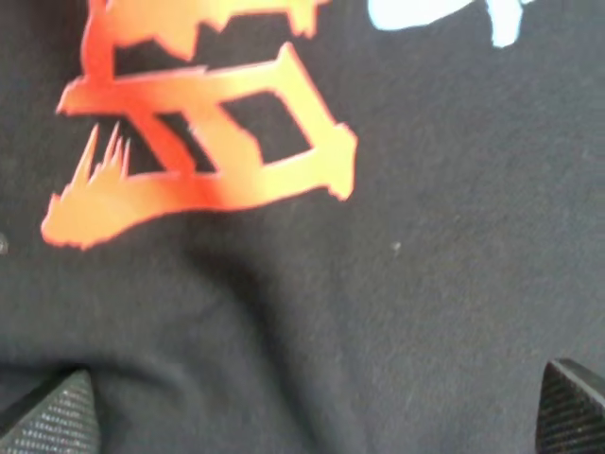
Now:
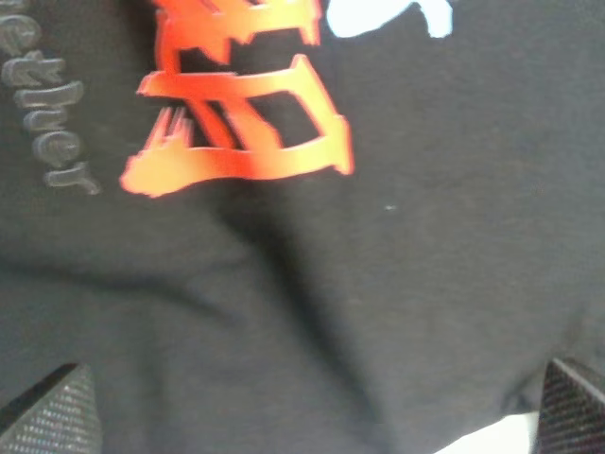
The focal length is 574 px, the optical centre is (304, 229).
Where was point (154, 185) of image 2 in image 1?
[82, 231]
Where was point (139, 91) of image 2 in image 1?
[57, 108]
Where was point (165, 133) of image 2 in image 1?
[96, 161]
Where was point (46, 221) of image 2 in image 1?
out of view
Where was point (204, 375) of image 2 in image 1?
out of view
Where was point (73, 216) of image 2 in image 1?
out of view
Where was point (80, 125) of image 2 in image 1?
out of view
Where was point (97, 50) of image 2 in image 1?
out of view
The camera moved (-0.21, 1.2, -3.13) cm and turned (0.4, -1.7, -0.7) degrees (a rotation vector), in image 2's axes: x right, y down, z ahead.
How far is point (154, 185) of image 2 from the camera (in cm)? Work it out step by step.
In image 1: (82, 231)
Lens distortion: small
With the camera's turn undone = (82, 231) rotated by (-0.4, 1.7, 0.7) degrees = (101, 232)
Shift in x = 101 - 154 = -53 px
Pixels from centre = 101 - 304 = -203 px
Depth = (focal length * move right - pixels from centre * move ahead) / shift = (574 * (-0.21) - (-203) * (-3.13)) / (-53) = (-120.54 - 635.39) / (-53) = -755.93 / (-53) = 14.3 cm
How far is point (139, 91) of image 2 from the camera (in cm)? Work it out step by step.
In image 1: (57, 108)
Lens distortion: small
With the camera's turn undone = (57, 108) rotated by (-0.4, 1.7, 0.7) degrees = (79, 111)
Shift in x = 79 - 139 = -60 px
Pixels from centre = 79 - 304 = -225 px
Depth = (focal length * move right - pixels from centre * move ahead) / shift = (574 * (-0.21) - (-225) * (-3.13)) / (-60) = (-120.54 - 704.25) / (-60) = -824.79 / (-60) = 13.7 cm
